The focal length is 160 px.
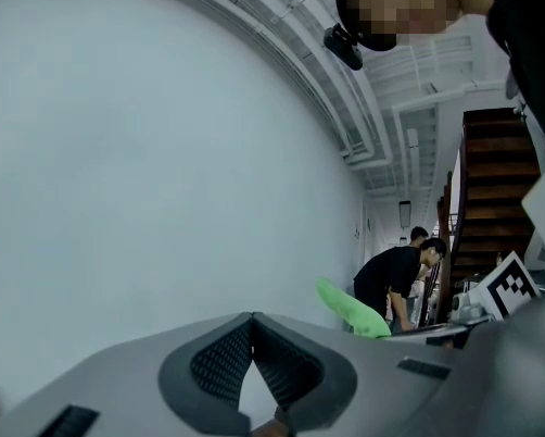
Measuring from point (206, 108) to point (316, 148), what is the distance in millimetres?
954

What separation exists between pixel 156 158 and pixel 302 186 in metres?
0.819

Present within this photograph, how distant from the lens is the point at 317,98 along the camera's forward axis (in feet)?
4.405

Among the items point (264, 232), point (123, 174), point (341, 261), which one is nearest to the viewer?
point (123, 174)

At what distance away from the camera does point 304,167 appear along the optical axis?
109.1cm

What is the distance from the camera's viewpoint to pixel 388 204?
9.144 ft

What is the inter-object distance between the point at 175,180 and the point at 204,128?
25.2 cm

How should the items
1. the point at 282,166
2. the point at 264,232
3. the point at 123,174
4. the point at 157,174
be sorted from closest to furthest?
the point at 123,174, the point at 157,174, the point at 264,232, the point at 282,166

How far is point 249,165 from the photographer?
711 millimetres

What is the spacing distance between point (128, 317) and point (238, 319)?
478mm

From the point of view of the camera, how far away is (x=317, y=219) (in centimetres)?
114.6

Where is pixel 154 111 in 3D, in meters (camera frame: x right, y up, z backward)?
(-0.378, 0.374, -0.417)

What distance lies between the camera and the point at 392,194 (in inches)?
98.25

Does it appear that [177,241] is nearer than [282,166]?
Yes

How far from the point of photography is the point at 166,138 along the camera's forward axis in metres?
0.447

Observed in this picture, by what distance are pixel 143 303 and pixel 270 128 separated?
38.76 inches

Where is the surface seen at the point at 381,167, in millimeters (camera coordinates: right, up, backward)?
(1560, 732, -2146)

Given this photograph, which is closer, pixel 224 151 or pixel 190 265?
pixel 190 265

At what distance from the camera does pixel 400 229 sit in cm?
345.4

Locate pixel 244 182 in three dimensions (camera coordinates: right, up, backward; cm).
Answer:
(-11.4, 15.5, -67.9)

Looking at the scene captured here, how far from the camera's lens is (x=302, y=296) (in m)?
0.921

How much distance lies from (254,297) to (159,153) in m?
0.656
